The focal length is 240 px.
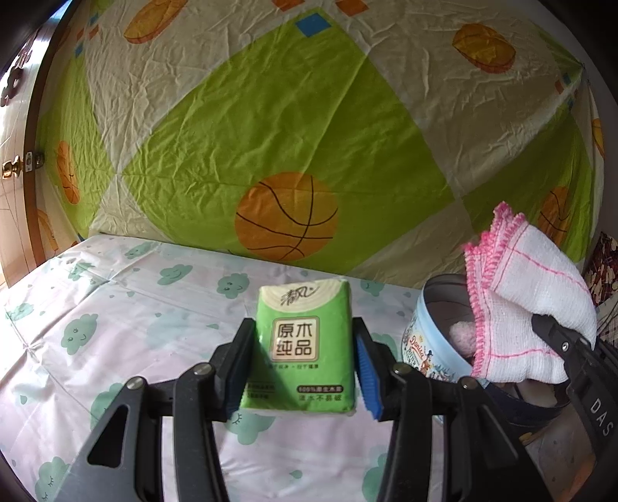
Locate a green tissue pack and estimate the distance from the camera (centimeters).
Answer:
(301, 340), 10.0 centimeters

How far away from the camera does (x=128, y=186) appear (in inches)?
12.44

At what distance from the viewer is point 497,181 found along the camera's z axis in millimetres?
267

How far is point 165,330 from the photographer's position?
0.215m

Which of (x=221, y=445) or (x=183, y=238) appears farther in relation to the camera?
(x=183, y=238)

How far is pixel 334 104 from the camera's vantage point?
9.64 inches

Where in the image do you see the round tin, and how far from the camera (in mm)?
[433, 340], 180 mm

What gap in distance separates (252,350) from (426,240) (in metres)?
0.339

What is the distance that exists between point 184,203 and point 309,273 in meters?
0.227

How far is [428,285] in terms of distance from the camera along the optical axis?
274 millimetres

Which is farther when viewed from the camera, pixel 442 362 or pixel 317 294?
pixel 442 362

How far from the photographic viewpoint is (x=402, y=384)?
0.222 ft

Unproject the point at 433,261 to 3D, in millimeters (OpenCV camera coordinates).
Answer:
(227, -5, 362)

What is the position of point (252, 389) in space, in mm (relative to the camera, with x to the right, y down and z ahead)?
(-21, 55, 91)

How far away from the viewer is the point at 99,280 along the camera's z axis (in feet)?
0.833

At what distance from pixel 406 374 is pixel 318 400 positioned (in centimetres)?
3.6

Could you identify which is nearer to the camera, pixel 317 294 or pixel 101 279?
pixel 317 294

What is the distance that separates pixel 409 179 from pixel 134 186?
436 mm

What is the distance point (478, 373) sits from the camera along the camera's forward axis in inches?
4.18
